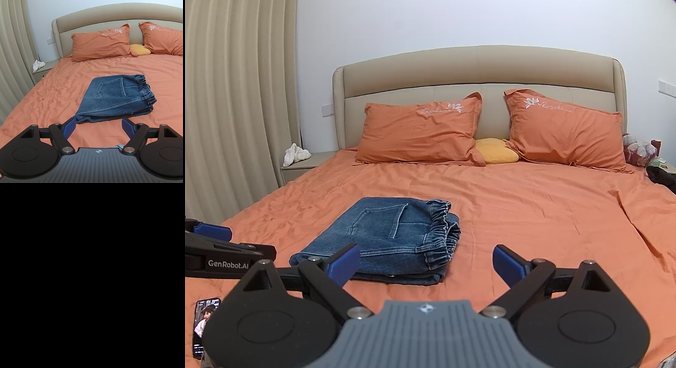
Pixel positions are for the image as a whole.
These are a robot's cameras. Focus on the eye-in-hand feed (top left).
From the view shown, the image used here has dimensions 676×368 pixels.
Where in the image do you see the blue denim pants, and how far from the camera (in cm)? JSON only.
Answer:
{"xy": [116, 97], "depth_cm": 41.7}

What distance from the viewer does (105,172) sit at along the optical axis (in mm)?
41

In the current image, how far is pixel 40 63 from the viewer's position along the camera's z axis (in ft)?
4.902

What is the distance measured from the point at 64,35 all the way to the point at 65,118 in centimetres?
121.4

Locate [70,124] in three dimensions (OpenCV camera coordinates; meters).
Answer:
(-0.024, 0.037, 0.113)

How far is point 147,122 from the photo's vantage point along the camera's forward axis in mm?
335

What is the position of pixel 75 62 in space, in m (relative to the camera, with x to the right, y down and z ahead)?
(-0.173, -0.319, 1.106)

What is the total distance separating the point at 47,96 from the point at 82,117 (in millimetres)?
350

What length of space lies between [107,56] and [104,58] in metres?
0.037

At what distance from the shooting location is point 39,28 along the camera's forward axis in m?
1.326

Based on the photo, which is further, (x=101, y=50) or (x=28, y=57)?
(x=28, y=57)

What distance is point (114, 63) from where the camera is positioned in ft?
2.839

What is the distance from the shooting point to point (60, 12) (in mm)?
1123

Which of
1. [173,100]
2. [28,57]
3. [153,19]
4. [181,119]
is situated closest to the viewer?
[181,119]

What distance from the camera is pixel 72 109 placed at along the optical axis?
47.7cm

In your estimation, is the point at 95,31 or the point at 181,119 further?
the point at 95,31

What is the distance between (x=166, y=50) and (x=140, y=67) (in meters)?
0.496

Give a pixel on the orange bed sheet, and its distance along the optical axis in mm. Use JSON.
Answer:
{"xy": [42, 101], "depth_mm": 588}

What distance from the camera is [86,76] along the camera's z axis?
744mm
